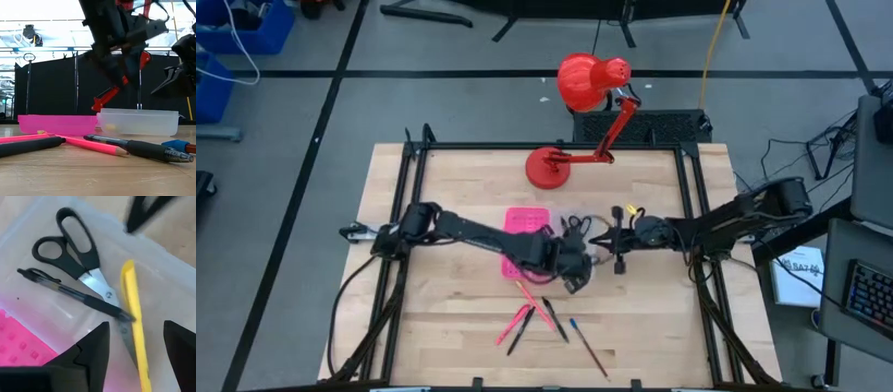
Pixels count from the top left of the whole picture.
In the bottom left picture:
Query: How much reach is still needed along the approach axis to get level with the yellow pen near (134, 321)?
Result: around 0.055 m
Query: How far does the hand have to reach forward to get level with the black pen near (75, 297)?
Result: around 0.075 m
Query: With respect to the gripper, is the black pen near (75, 297) located on the left or on the right?
Result: left
Query: gripper axis vs the yellow pen near (134, 321): inside 0.047 m? Return a boolean.
Result: true
